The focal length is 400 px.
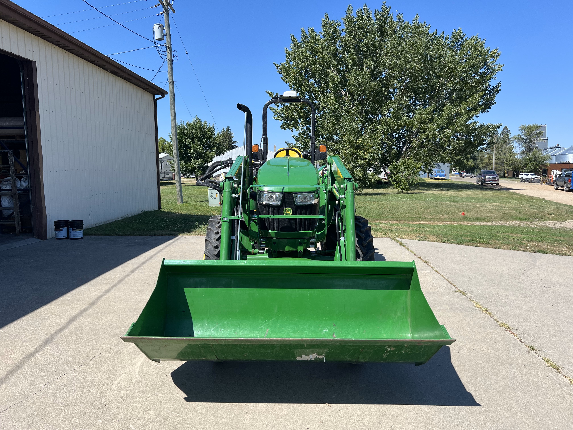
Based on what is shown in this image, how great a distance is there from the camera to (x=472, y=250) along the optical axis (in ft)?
28.1

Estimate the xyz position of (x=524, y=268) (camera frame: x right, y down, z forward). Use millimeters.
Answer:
(4091, 927, 6941)

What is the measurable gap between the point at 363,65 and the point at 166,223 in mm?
22029

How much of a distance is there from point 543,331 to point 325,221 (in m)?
2.55

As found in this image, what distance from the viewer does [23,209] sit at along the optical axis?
384 inches

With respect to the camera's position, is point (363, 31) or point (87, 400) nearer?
point (87, 400)

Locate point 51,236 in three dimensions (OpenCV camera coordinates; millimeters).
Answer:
(-5428, 488, 9344)

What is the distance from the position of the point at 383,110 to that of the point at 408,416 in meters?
28.2

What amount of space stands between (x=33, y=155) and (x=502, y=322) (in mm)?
9543

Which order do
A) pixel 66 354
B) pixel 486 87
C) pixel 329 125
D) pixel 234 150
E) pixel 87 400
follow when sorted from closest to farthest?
pixel 87 400, pixel 66 354, pixel 329 125, pixel 486 87, pixel 234 150

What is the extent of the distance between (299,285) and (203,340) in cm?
100

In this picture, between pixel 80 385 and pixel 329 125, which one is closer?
pixel 80 385

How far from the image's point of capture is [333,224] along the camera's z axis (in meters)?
5.18

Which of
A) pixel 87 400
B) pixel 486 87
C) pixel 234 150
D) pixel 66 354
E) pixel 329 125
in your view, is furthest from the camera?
pixel 234 150

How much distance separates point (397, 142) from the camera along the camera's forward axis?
31062 mm

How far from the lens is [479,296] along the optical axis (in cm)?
536

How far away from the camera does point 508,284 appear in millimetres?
5961

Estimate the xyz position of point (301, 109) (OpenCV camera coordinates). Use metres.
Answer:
(1.10, -7.87, 30.12)

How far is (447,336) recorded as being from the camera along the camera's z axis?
262 centimetres

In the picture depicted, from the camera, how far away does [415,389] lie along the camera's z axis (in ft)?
10.2

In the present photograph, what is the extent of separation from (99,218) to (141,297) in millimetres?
7374

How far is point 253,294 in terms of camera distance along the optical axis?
3.25 metres
